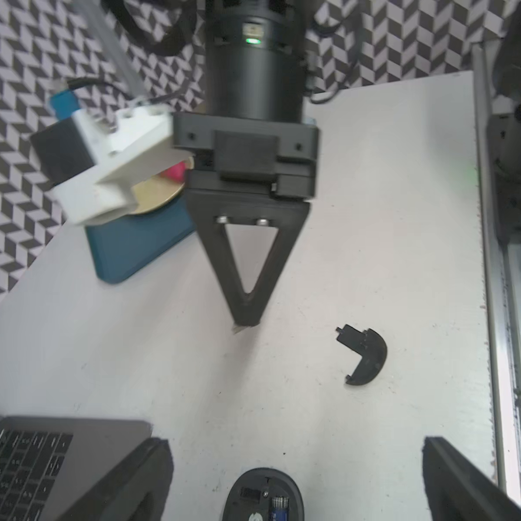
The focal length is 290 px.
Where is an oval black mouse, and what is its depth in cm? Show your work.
Pixel: (263, 494)
Edges: (228, 494), (300, 494)
Size in pixels = 300 - 228 = 72 px
Real size ≈ 5.5 cm
Distance from the camera = focal length * real size / size in pixels = 290 * 5.5 / 72 = 22.2 cm
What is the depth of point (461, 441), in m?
0.219
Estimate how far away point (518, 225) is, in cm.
27.8
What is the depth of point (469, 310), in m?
0.267
